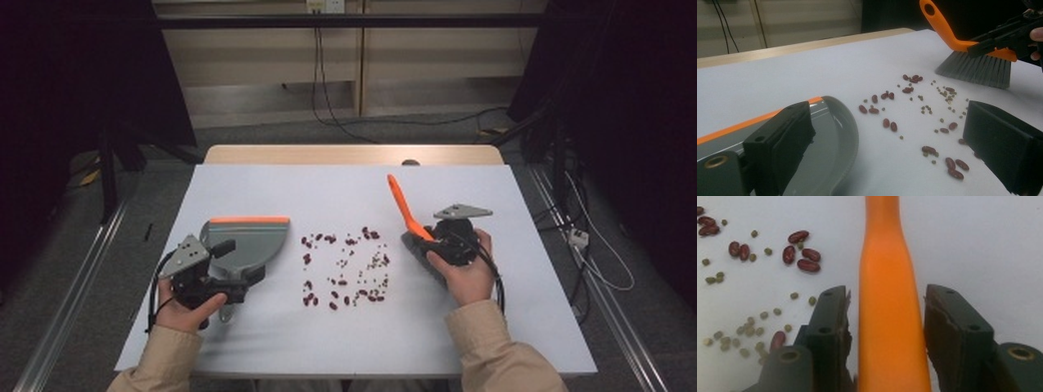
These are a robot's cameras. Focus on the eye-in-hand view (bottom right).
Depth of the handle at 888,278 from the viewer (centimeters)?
8.9 centimeters
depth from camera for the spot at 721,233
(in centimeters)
22.0 centimeters
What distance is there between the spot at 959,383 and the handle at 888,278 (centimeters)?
3.6 centimeters
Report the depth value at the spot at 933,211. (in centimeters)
22.9 centimeters
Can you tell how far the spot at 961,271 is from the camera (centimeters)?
19.5 centimeters
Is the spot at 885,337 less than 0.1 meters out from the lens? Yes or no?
Yes
